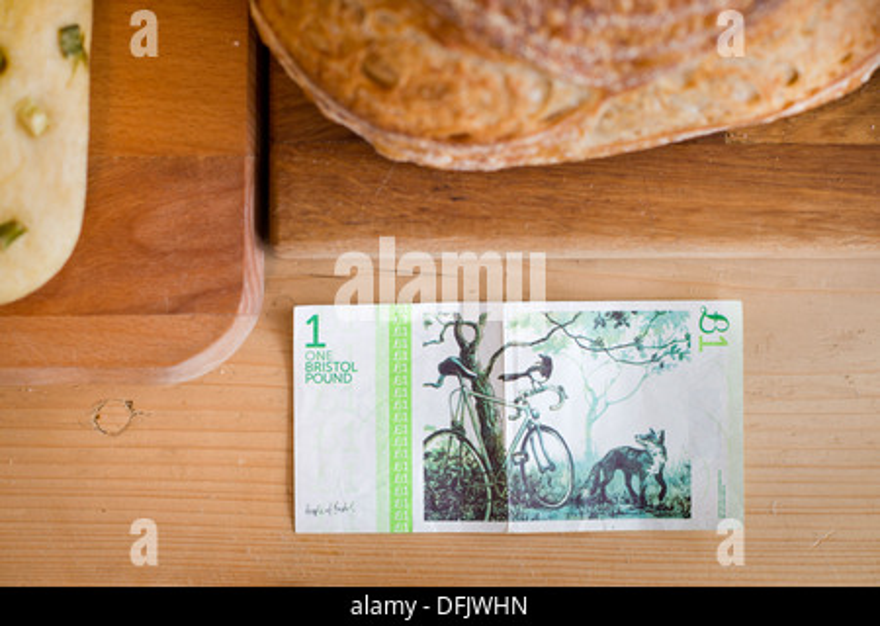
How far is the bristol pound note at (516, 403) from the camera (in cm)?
39.5
